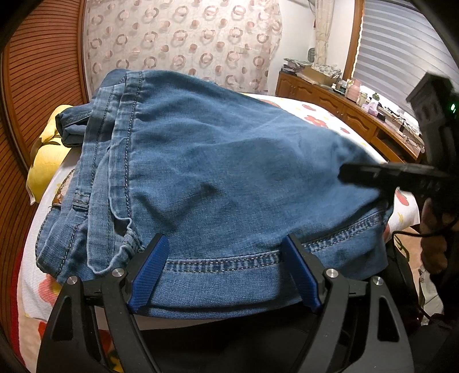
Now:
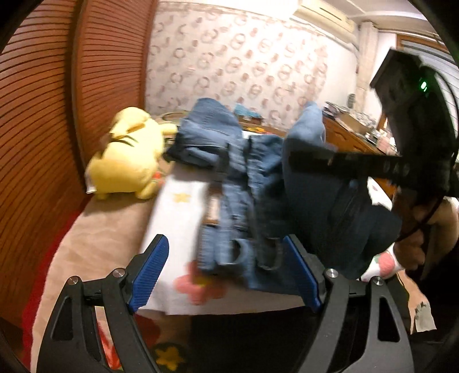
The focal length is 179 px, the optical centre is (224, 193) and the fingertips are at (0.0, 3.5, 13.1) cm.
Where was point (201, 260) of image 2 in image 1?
[37, 254]
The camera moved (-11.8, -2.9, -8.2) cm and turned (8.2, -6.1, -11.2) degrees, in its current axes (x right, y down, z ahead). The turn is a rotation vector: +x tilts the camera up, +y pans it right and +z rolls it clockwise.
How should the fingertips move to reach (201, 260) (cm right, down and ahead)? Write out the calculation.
Same point in image 1: (37, 254)
Lens distortion: too large to triangulate
Estimated depth ~ 15.5 cm
Right of the camera ~ -2.1 cm
Down from the camera ~ 6.1 cm
Offset = (right, down, depth) - fingertips = (-2.1, 6.1, 15.5) - (0.0, 3.5, 13.1) = (-2.1, 2.6, 2.4) cm
Is that point where the fingertips would close? no
